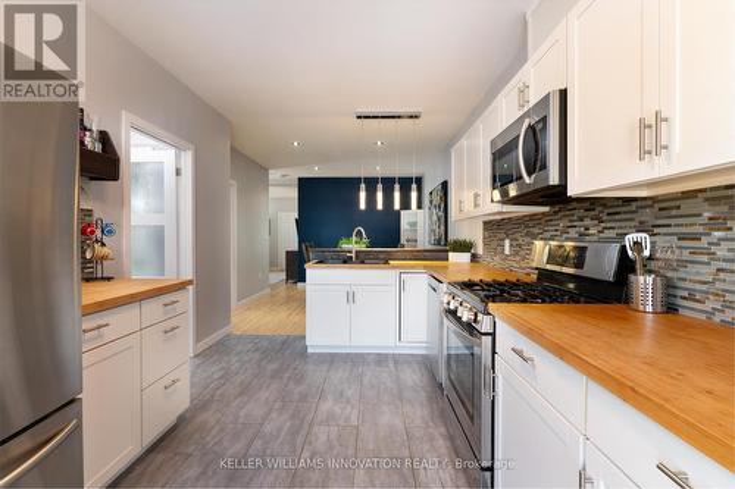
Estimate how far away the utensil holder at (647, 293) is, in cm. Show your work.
Opposite edges: (647, 273), (647, 312)
Real span: about 14.3 cm
Apparent span = 312 - 273 = 39 px
Focal length: about 380 px
Distance from the camera = focal length * real span / apparent span = 380 * 14.3 / 39 = 139.3 cm
